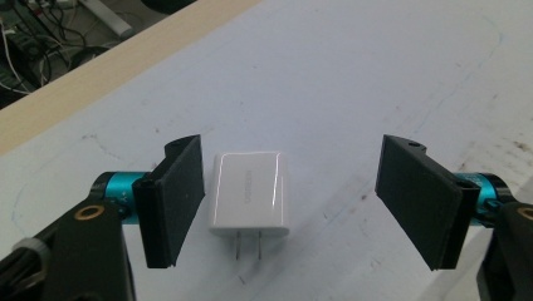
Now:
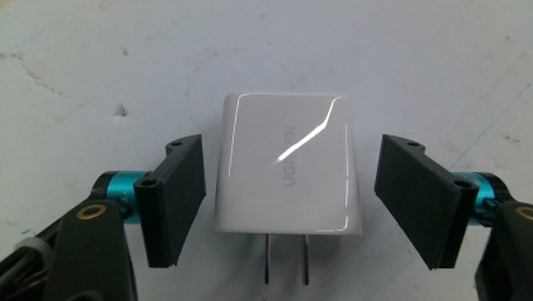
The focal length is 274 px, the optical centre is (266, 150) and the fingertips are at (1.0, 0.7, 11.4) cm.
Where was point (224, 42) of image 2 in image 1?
[217, 121]
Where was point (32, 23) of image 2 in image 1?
[102, 116]
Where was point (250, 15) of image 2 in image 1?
[234, 103]
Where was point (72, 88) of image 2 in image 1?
[125, 154]
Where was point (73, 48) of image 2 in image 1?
[126, 129]
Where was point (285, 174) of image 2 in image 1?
[245, 196]
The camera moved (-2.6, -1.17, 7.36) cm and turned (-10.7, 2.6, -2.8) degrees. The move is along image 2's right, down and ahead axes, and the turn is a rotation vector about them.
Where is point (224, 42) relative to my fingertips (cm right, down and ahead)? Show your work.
Match in image 1: (217, 121)
Lens distortion: small
Without the rotation = (217, 121) rotated by (10.7, -2.6, 2.8) degrees = (205, 64)
Disparity in y = 64 - 42 = 22 px
Pixels from centre = 64 - 150 = -86 px
Depth = (focal length · move down - pixels from centre · move ahead) / disparity = (274 · (-1.17) - (-86) · 7.36) / 22 = (-320.58 - (-632.96)) / 22 = 312.38 / 22 = 14.2 cm
Right of the camera = (x - centre x) · depth / focal length = (224 - 266) · 14.2 / 274 = -2.2 cm
Down from the camera = (y - centre y) · depth / focal length = (42 - 150) · 14.2 / 274 = -5.6 cm
Offset = (right, down, depth) - fingertips = (-2.2, -5.6, 14.2) - (1.0, 0.7, 11.4) = (-3.2, -6.3, 2.8) cm
Between the fingers? no
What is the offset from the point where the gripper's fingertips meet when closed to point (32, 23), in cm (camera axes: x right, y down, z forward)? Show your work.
Match in image 1: (102, 116)
Lens distortion: small
Without the rotation = (102, 116) rotated by (10.7, -2.6, 2.8) degrees = (80, 51)
Disparity in x = 80 - 32 = 48 px
Pixels from centre = 80 - 266 = -186 px
Depth = (focal length · move right - pixels from centre · move ahead) / disparity = (274 · (-2.6) - (-186) · 7.36) / 48 = (-712.4 - (-1368.96)) / 48 = 656.56 / 48 = 13.7 cm
Right of the camera ≈ -11.9 cm
Down from the camera ≈ -6.4 cm
Offset = (right, down, depth) - fingertips = (-11.9, -6.4, 13.7) - (1.0, 0.7, 11.4) = (-12.9, -7.1, 2.3) cm
Between the fingers? no
